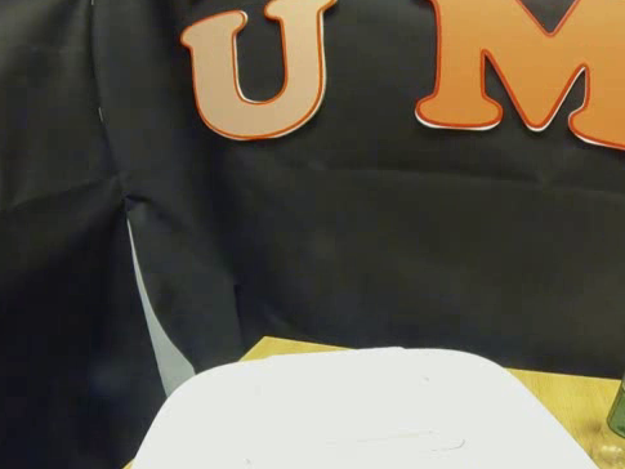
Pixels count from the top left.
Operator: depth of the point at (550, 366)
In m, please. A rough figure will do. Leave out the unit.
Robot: 0.54
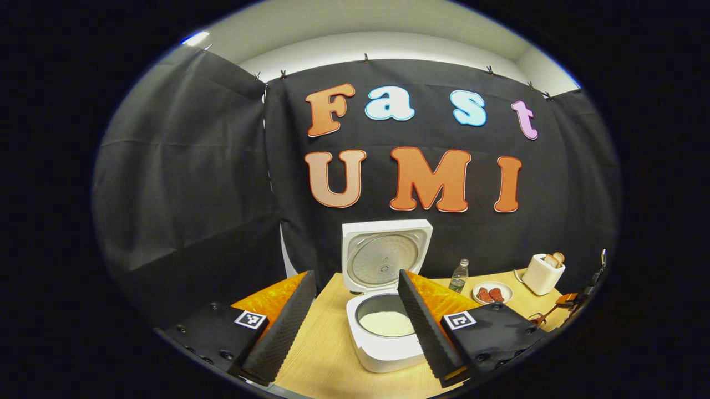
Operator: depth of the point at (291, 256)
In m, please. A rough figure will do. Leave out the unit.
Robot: 1.01
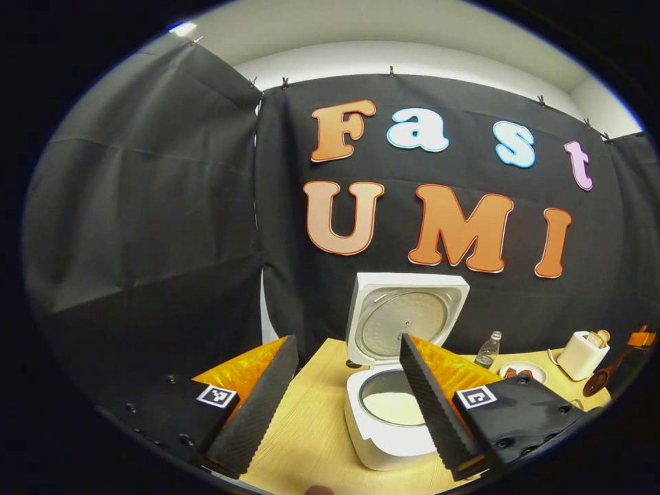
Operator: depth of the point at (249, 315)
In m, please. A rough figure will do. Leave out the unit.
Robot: 0.88
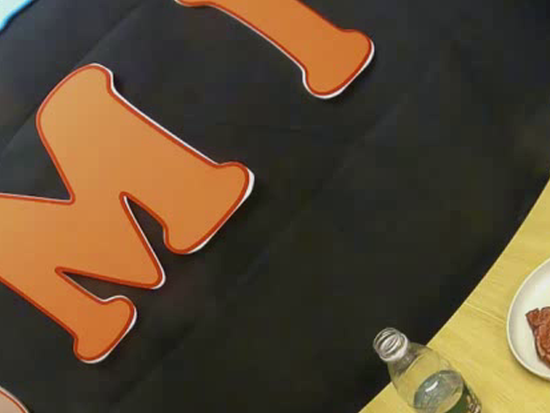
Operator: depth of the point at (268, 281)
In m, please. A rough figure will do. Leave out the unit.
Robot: 0.57
